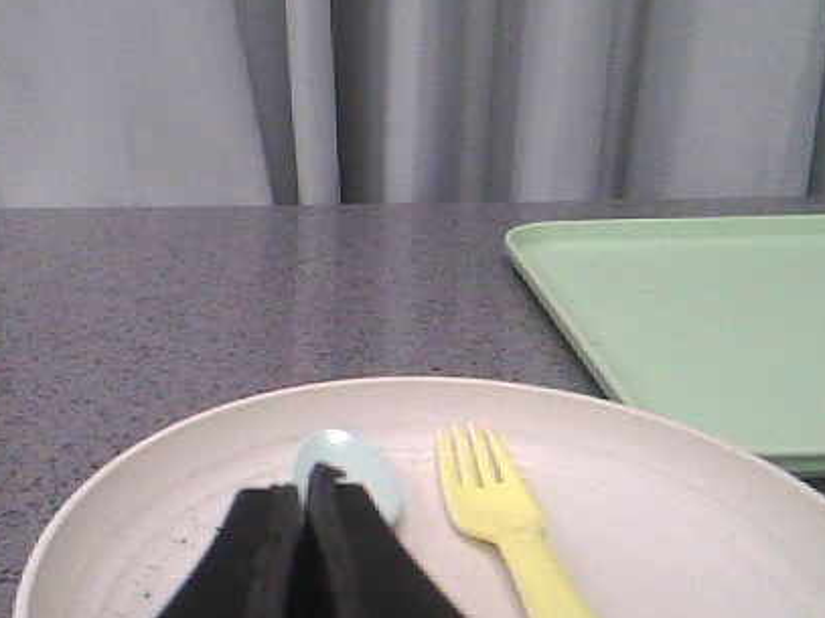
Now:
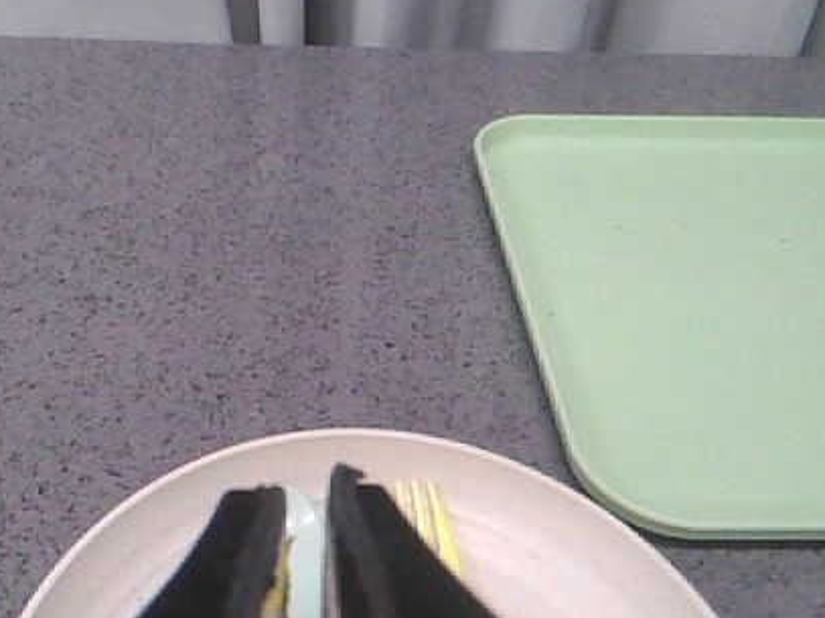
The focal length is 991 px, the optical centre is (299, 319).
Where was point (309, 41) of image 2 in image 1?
[344, 201]
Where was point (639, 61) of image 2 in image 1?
[654, 204]
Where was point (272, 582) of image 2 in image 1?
on the gripper
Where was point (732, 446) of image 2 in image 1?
[800, 419]
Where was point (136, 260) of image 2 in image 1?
[187, 324]
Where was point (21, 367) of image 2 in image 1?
[75, 390]
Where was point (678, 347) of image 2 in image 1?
[728, 360]
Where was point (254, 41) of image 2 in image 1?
[294, 203]
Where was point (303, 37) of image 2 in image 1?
[338, 198]
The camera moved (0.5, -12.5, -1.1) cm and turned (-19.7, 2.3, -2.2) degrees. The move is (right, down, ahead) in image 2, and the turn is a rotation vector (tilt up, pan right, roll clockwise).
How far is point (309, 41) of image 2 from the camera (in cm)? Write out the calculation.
In image 1: (344, 201)
Lens distortion: small
With the camera's turn undone = (344, 201) rotated by (19.7, -2.3, 2.2) degrees = (319, -173)
Parallax in y = -173 - 41 = -214 px
Pixels from centre = -173 - 319 = -492 px
Depth = (focal length * move down - pixels from centre * move ahead) / parallax = (991 * (-12.5) - (-492) * (-1.1)) / (-214) = (-12387.5 - 541.2) / (-214) = -12928.7 / (-214) = 60.4 cm
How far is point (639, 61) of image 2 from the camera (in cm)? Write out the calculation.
In image 1: (654, 204)
Lens distortion: small
With the camera's turn undone = (654, 204) rotated by (19.7, -2.3, 2.2) degrees = (655, -151)
Parallax in y = -151 - 61 = -212 px
Pixels from centre = -151 - 319 = -470 px
Depth = (focal length * move down - pixels from centre * move ahead) / parallax = (991 * (-12.5) - (-470) * (-1.1)) / (-212) = (-12387.5 - 517) / (-212) = -12904.5 / (-212) = 60.9 cm
